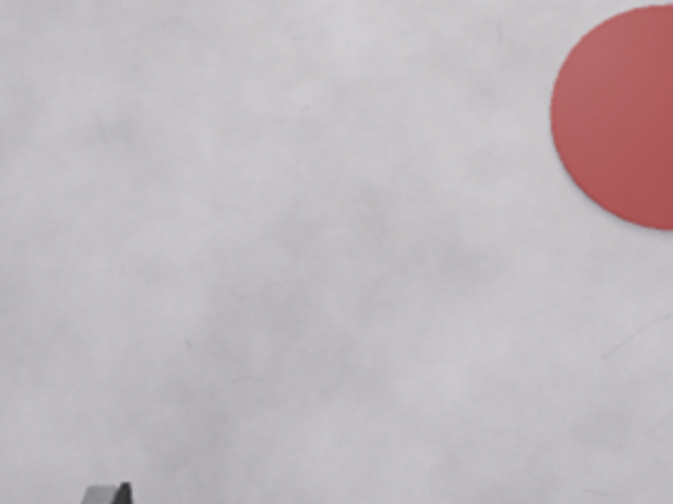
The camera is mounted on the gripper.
range the coaster located at (671, 118) to pixel (148, 135): 9 inches
camera depth of pixel (260, 3): 15 inches
lens-to-coaster located at (671, 118) distance: 14 inches
pixel (578, 255) depth value: 14 inches
d(pixel (578, 255), pixel (18, 84)): 10 inches
pixel (219, 497) depth from viewpoint: 14 inches
